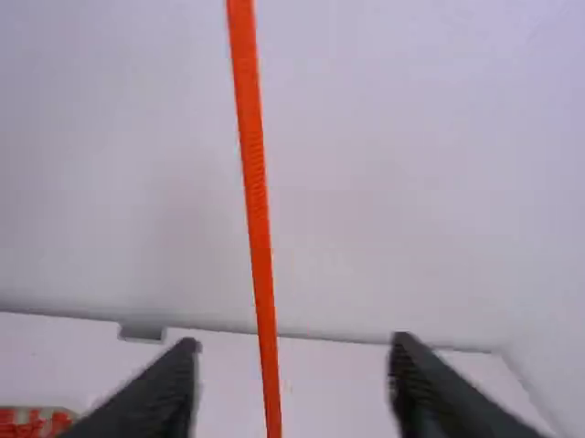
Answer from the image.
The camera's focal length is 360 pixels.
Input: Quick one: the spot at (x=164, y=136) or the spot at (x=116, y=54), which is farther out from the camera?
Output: Probably the spot at (x=164, y=136).
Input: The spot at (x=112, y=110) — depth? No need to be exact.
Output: Roughly 37 centimetres from the viewpoint.
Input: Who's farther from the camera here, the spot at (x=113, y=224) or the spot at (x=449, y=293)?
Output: The spot at (x=449, y=293), by depth.
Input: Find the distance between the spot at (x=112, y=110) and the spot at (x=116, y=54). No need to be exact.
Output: That's roughly 6 centimetres.
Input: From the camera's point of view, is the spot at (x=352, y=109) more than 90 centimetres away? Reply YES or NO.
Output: NO
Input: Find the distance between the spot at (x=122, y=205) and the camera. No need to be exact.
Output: I'd say 44 centimetres.
